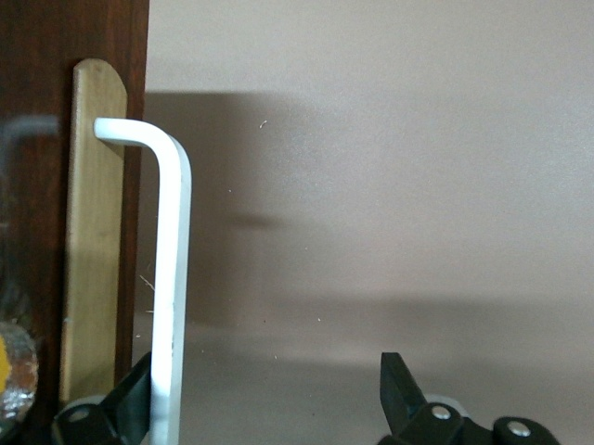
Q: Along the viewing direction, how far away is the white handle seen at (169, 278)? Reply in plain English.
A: The estimated depth of the white handle seen at (169, 278) from the camera is 121 mm.
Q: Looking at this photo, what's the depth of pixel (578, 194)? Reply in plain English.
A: Relative to the camera, pixel (578, 194) sits at a depth of 243 mm.
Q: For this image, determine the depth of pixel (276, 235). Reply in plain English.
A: Pixel (276, 235) has a depth from the camera of 265 mm.
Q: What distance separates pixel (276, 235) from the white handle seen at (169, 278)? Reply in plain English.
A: As the crow flies, pixel (276, 235) to the white handle seen at (169, 278) is 147 mm.
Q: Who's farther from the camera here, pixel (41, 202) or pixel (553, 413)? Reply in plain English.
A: Between pixel (41, 202) and pixel (553, 413), the object deeper in the scene is pixel (553, 413).
